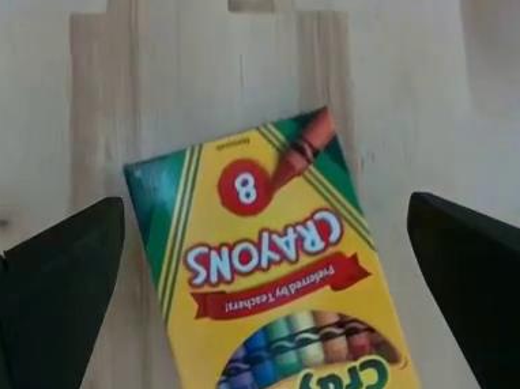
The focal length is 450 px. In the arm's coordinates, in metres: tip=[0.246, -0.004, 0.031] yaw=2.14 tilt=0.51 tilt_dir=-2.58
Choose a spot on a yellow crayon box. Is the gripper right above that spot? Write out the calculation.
Yellow crayon box: pixel (264, 263)
Spot straight below the gripper: (267, 217)
Error right in the picture ≈ -0.001 m
Error up in the picture ≈ -0.014 m
Picture right, in the arm's axes = (cos(yaw), sin(yaw)) = (cos(2.14), sin(2.14)) = (-0.539, 0.842)
Picture up, in the arm's axes = (-sin(yaw), cos(yaw)) = (-0.842, -0.539)
Move = error right × picture right + error up × picture up = -0.001 × (-0.539, 0.842) + (-0.014) × (-0.842, -0.539) = (0.012, 0.007) m
New position = tip + move = (0.246, -0.004) + (0.012, 0.007) = (0.258, 0.003) m
Distance to move = √(0.012² + 0.007²) = 0.014 m
Lined up (within 0.02 m)? 0.014 < 0.02, so yes
